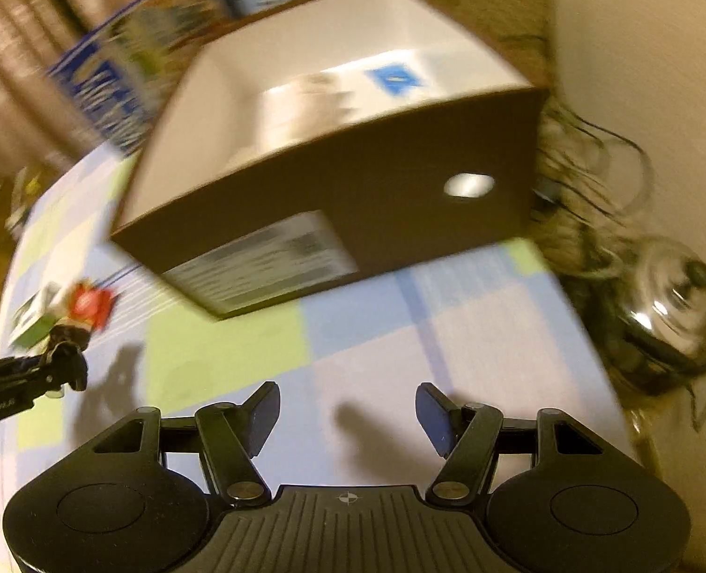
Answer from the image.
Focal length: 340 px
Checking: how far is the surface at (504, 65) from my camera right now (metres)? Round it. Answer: The depth is 0.16 m.
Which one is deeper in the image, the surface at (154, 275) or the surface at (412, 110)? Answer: I'd go with the surface at (154, 275).
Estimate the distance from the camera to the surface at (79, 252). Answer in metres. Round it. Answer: Looks like 0.40 m.
